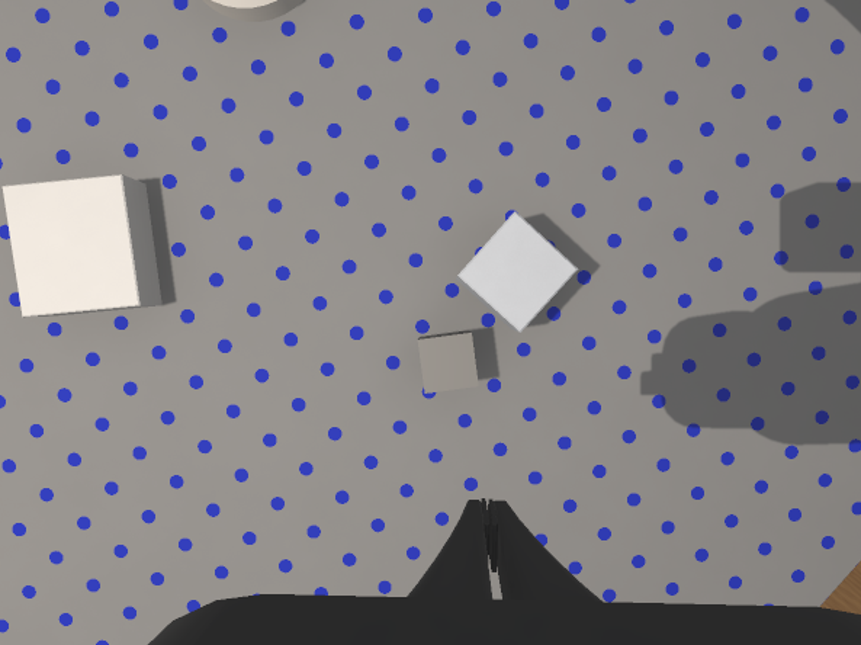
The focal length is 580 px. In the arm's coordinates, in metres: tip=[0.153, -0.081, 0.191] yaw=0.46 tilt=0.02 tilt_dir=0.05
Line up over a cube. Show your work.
Cube: pixel (447, 362)
Spot straight below the gripper: (461, 397)
Gap right in the picture ~ -0.010 m
Gap up in the picture ~ 0.026 m
Picture right, in the arm's axes = (cos(yaw), sin(yaw)) = (cos(0.46), sin(0.46)) = (0.896, 0.444)
Picture up, in the arm's axes = (-sin(yaw), cos(yaw)) = (-0.444, 0.896)
Move = gap right * picture right + gap up * picture up = -0.010 * (0.896, 0.444) + 0.026 * (-0.444, 0.896) = (-0.021, 0.019) m
Target = tip + move = (0.153, -0.081) + (-0.021, 0.019) = (0.132, -0.062) m
Length of the move = sqrt((-0.021)**2 + 0.019**2) = 0.028 m
Already lined up (within 0.02 m)? 0.028 >= 0.02, so no
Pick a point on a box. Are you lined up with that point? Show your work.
Box: pixel (82, 246)
Spot straight below the gripper: (461, 397)
Gap right in the picture ~ -0.230 m
Gap up in the picture ~ 0.089 m
Picture right, in the arm's axes = (cos(yaw), sin(yaw)) = (cos(0.46), sin(0.46)) = (0.896, 0.444)
Picture up, in the arm's axes = (-sin(yaw), cos(yaw)) = (-0.444, 0.896)
Move = gap right * picture right + gap up * picture up = -0.230 * (0.896, 0.444) + 0.089 * (-0.444, 0.896) = (-0.246, -0.022) m
Target = tip + move = (0.153, -0.081) + (-0.246, -0.022) = (-0.093, -0.103) m
Length of the move = sqrt((-0.246)**2 + (-0.022)**2) = 0.247 m
Lined up (within 0.02 m)? 0.247 >= 0.02, so no
